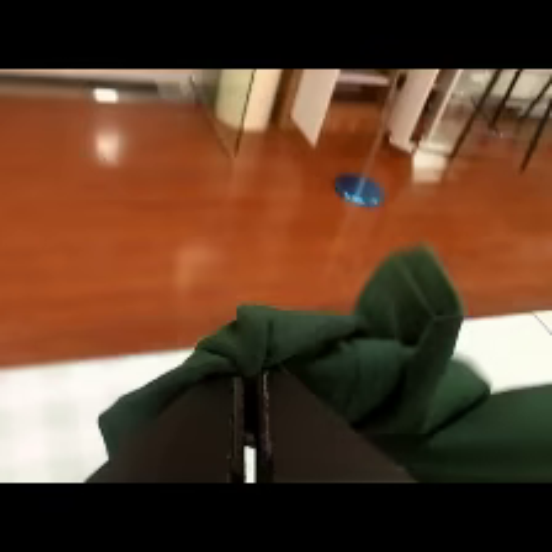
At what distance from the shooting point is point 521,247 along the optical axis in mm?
2231

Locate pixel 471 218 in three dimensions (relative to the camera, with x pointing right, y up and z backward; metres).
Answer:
(0.837, 0.264, -2.309)

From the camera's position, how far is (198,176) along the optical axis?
202.4 centimetres

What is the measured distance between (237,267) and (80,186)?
1.815 ft

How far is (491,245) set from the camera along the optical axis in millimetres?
2197

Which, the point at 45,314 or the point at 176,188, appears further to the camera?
the point at 176,188

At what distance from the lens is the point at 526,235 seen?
2311 mm

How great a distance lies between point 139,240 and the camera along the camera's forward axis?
5.594 feet

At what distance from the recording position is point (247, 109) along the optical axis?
2.19 metres

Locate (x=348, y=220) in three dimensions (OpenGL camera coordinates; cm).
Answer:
(32.2, 22.9, -208.6)

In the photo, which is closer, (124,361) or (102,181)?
(124,361)

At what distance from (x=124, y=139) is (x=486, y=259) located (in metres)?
1.35

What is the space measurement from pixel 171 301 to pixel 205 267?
19.2 centimetres

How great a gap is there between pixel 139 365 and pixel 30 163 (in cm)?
125.2

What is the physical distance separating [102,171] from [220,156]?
45.2cm

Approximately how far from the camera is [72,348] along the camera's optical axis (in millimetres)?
1342

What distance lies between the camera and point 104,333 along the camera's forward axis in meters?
1.40

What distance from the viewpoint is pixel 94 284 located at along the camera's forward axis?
4.991ft

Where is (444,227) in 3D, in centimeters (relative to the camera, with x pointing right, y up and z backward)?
(70.0, 21.5, -220.9)

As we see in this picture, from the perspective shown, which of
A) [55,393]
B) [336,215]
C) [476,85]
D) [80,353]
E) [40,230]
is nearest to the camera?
[55,393]

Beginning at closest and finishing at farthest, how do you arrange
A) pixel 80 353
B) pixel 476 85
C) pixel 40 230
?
pixel 80 353, pixel 40 230, pixel 476 85

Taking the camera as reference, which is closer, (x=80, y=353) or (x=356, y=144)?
(x=80, y=353)

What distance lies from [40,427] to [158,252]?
1006mm
